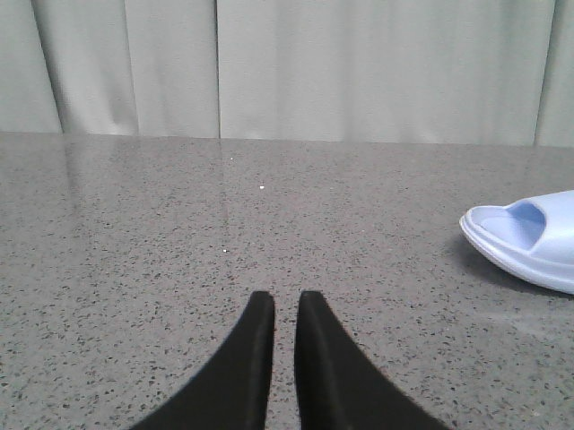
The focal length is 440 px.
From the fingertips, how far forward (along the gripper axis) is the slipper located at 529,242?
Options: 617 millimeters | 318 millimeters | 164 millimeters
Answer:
164 millimeters
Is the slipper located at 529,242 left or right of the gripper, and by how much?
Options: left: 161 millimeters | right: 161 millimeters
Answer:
right: 161 millimeters
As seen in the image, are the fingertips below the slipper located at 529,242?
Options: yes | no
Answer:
yes
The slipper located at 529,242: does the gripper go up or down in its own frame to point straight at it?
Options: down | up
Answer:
down
